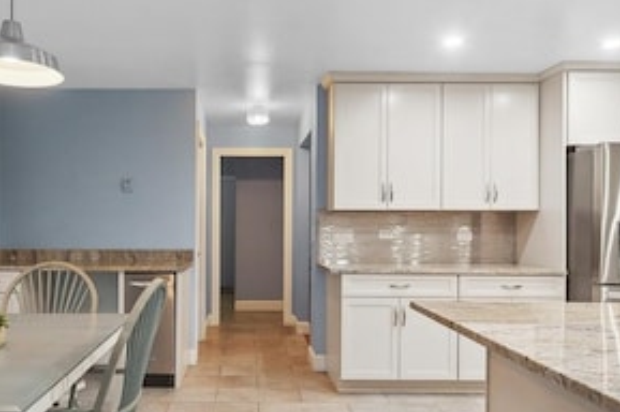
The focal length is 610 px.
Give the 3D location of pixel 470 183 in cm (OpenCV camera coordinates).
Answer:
(116, -16, 476)

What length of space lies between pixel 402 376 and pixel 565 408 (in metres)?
2.51

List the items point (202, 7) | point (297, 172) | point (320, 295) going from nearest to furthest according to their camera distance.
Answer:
1. point (202, 7)
2. point (320, 295)
3. point (297, 172)

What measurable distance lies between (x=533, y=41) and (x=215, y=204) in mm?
4096

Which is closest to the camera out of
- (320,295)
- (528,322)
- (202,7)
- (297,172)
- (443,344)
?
(528,322)

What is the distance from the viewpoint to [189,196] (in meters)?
5.02

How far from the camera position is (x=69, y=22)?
11.0 feet

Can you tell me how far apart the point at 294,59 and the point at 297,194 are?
3.23 meters

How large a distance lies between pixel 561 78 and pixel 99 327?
3562mm

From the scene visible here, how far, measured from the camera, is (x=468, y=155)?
187 inches

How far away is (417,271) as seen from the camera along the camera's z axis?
4.45 metres

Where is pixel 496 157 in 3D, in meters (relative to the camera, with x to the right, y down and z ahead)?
(1.35, -0.35, 4.77)

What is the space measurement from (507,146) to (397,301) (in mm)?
1428

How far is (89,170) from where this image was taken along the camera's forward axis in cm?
496

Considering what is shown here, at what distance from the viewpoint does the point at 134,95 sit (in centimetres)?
503

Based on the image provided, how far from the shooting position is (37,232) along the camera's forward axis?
490 cm

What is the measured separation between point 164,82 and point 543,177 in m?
2.96

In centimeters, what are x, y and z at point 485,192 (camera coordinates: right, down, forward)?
(127, -10, 476)

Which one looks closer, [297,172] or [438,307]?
[438,307]

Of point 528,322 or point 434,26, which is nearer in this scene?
point 528,322

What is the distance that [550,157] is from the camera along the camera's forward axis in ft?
15.3

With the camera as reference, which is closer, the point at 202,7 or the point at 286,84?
the point at 202,7

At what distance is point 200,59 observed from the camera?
13.6 feet
